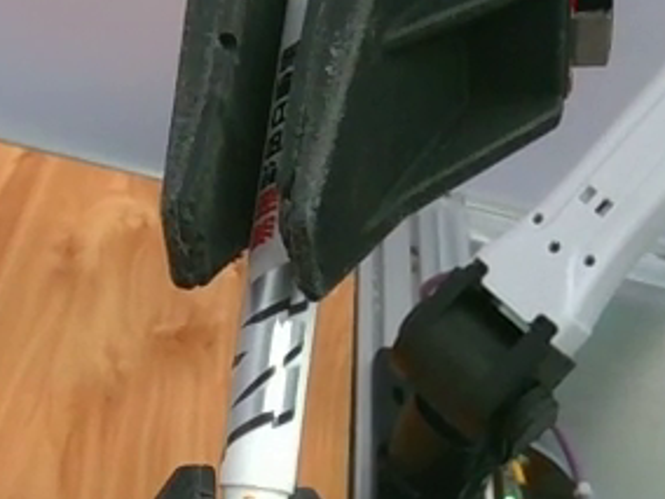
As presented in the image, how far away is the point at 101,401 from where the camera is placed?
591mm

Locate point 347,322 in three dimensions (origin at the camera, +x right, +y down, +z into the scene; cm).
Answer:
(0.9, 5.2, 70.9)

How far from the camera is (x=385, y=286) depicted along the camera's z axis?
2.465 ft

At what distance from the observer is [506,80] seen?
17.3 centimetres

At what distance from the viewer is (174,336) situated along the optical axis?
0.65 metres

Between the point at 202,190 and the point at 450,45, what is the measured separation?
0.06 metres

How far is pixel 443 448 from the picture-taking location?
556mm

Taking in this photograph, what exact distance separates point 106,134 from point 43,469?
36.1cm

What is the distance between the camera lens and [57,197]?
720 millimetres

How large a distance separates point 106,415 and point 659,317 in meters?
0.46

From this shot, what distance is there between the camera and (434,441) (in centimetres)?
55.9

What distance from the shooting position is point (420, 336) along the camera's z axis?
52.8 cm

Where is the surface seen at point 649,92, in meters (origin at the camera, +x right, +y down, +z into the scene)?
(0.151, -0.074, 0.513)

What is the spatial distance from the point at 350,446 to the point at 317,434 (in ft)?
0.07

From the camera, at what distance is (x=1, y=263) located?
0.65m

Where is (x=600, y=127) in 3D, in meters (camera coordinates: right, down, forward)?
(0.205, -0.092, 0.820)
